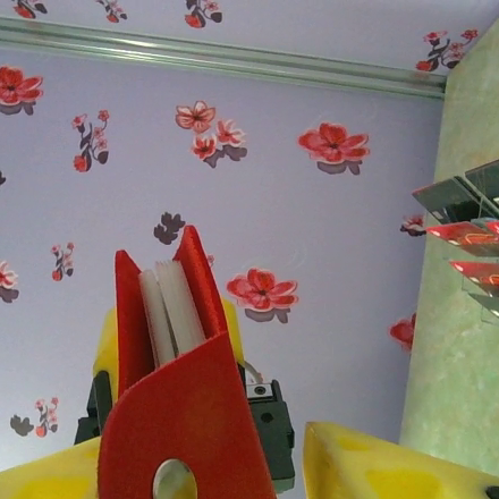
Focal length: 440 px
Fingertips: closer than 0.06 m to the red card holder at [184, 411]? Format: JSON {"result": true}
